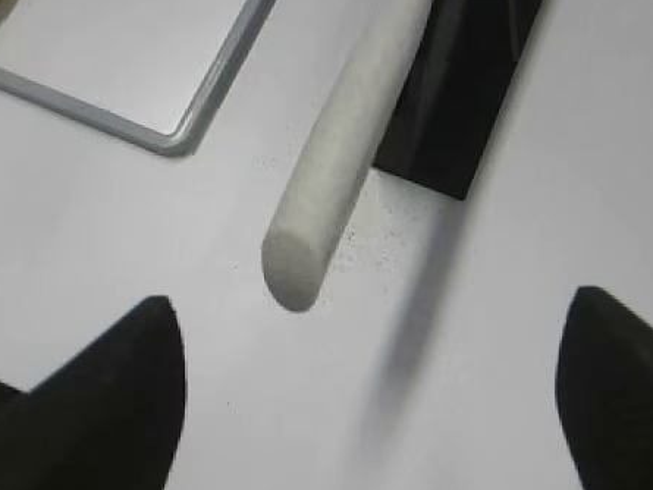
In this picture, the stand @ 474,50 is left of the gripper or right? Tell me briefly.
Answer:
Going by the photo, right.
440 millimeters forward along the gripper axis — would that still leave it short of the stand @ 474,50?
Answer:
No
